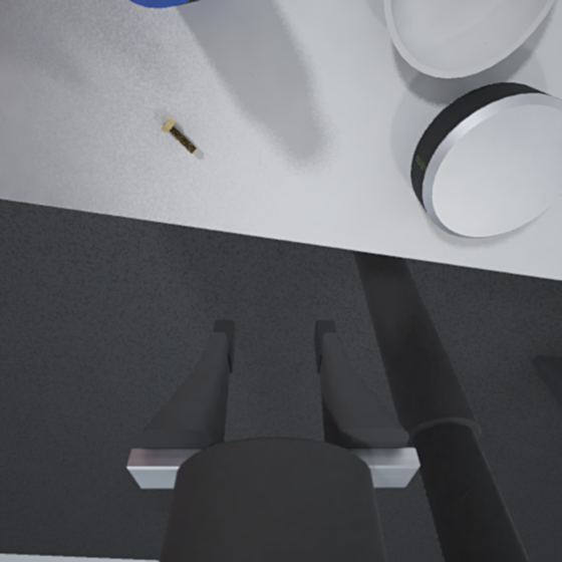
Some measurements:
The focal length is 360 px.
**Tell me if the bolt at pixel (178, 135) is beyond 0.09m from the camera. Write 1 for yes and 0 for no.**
1

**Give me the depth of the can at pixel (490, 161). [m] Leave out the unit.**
0.19

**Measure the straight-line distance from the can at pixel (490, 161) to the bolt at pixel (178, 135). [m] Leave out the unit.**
0.18

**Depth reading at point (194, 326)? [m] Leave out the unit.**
1.33

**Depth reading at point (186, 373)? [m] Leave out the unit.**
1.52

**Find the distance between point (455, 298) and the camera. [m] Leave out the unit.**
1.24

